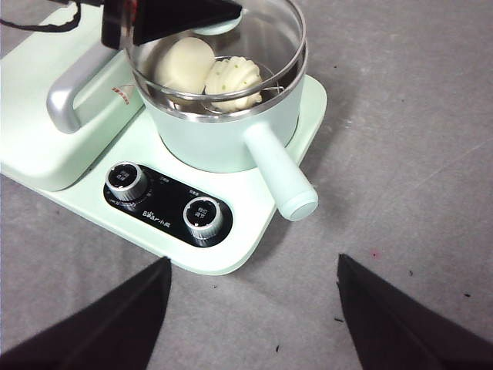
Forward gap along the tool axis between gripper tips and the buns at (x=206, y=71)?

0.245 m.

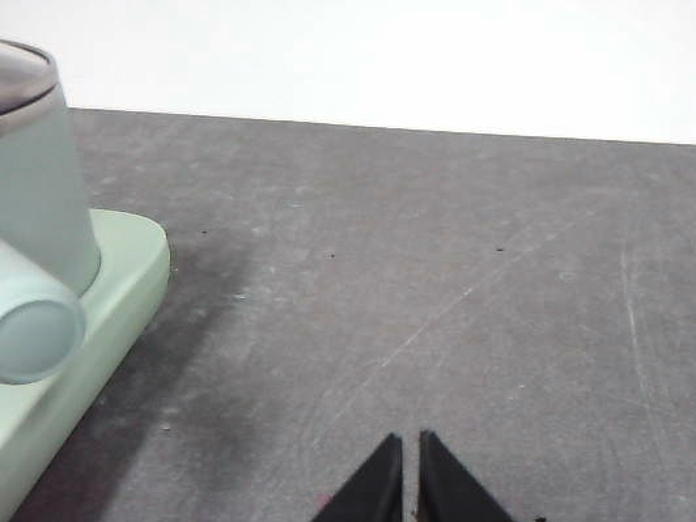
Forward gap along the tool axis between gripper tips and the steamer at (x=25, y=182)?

0.126 m.

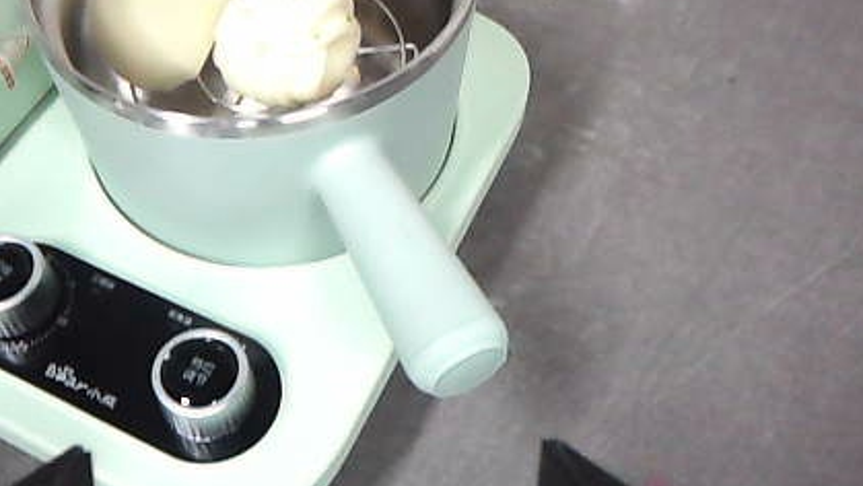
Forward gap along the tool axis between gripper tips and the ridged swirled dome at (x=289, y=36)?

0.233 m.

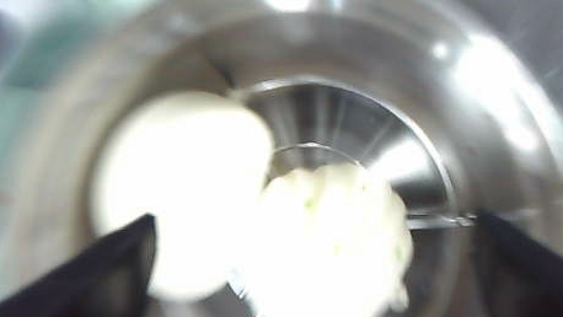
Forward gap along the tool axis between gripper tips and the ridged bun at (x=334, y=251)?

0.030 m.

